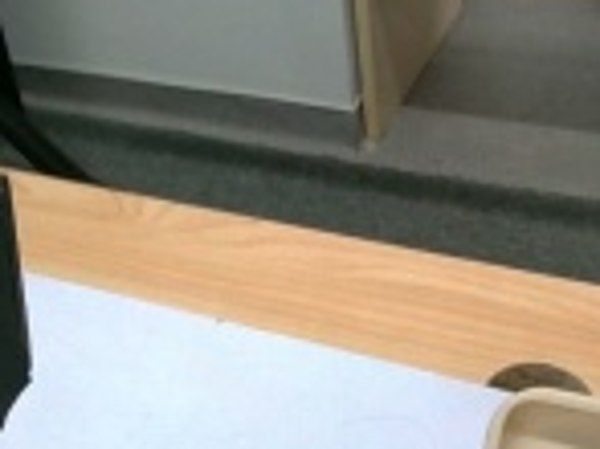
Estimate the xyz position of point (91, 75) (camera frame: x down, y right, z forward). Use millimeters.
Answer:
(-310, -427, 1843)

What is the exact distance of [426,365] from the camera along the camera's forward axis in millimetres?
414

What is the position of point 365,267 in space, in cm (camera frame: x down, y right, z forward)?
(2.2, 3.5, 47.4)

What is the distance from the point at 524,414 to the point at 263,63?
1.449 metres

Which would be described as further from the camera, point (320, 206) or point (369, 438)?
point (320, 206)

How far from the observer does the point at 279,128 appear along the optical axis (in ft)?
5.628

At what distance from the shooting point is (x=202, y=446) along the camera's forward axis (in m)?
0.368

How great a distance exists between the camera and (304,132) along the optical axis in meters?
1.694

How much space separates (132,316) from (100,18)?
55.29 inches

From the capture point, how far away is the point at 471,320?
43.2 cm

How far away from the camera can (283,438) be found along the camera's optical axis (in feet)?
1.202

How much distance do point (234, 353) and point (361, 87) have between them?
124.1cm

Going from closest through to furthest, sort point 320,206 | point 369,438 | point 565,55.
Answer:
point 369,438 < point 320,206 < point 565,55

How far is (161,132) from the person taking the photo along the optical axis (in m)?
1.804

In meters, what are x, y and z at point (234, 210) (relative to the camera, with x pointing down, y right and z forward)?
(-0.027, -0.112, 1.578)

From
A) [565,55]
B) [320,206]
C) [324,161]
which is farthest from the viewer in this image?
[565,55]

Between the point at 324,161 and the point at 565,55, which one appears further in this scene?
the point at 565,55

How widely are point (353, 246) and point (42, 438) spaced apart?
0.187 metres

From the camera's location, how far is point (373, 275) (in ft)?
1.532

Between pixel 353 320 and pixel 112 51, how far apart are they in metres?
1.446

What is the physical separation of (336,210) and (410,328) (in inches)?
43.76

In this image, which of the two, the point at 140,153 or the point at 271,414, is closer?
the point at 271,414

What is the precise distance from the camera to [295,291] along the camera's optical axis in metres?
0.465
